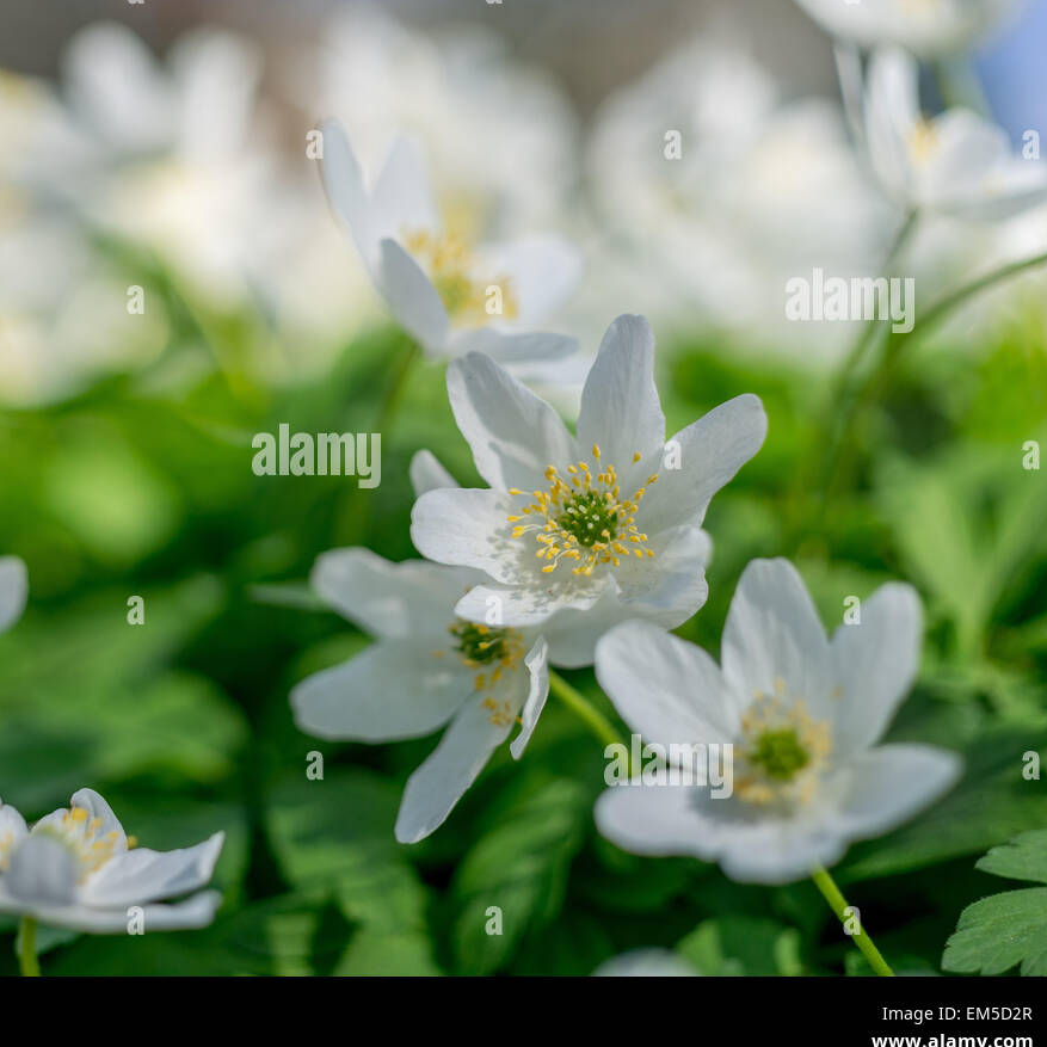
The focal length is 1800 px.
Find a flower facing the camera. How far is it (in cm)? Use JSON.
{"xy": [773, 731], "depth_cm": 17.7}
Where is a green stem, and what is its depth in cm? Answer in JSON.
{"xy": [590, 716], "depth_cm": 19.2}
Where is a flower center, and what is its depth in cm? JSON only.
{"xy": [581, 518], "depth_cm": 18.7}
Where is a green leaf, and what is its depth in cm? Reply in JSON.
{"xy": [517, 869], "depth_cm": 19.4}
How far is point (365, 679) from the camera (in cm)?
20.2
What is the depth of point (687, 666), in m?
0.174
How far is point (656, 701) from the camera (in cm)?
17.3
